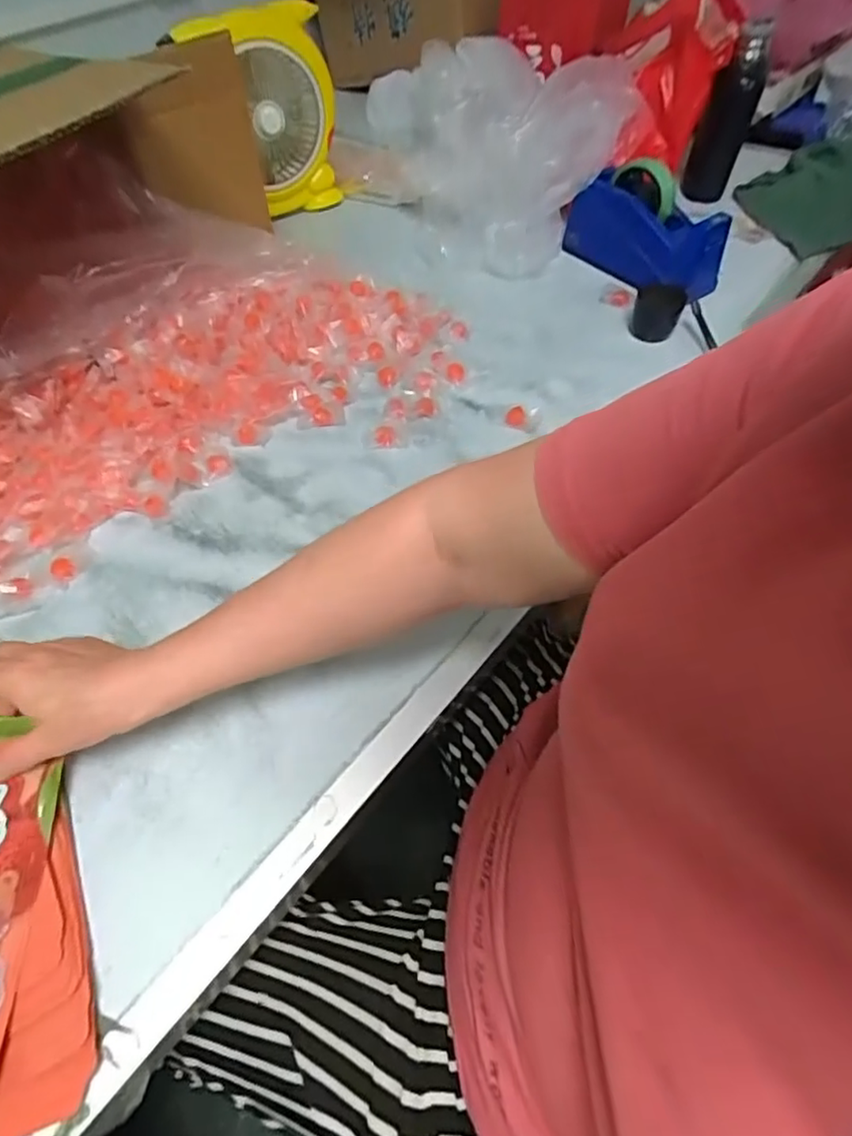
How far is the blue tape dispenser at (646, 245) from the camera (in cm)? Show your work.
Endpoints: (646, 165), (646, 342)
True span ≈ 22.1 cm
Span in pixels = 342 − 165 = 177 px
Focal length ≈ 600 px
Distance from the camera = focal length × true span ÷ span in pixels = 600 × 22.1 ÷ 177 = 74.9 cm
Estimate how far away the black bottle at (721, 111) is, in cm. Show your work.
Endpoints: (764, 19), (694, 202)
True span ≈ 27.9 cm
Span in pixels = √((764 − 694)² + (202 − 19)²) = 196 px
Distance from the camera = focal length × true span ÷ span in pixels = 600 × 27.9 ÷ 196 = 85.4 cm
